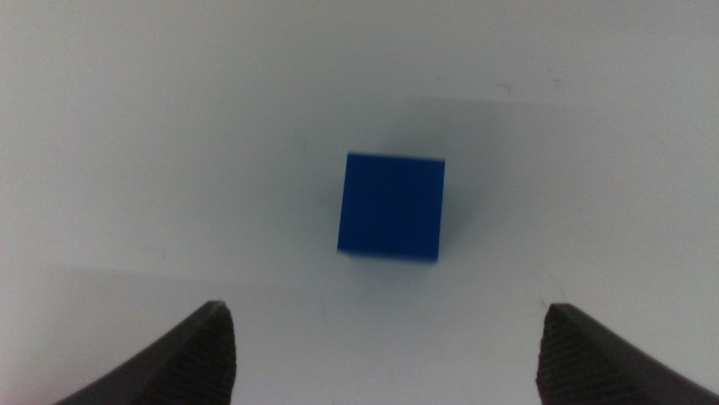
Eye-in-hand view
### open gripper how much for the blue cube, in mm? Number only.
49

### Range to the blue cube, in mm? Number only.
255

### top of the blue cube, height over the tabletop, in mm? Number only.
53

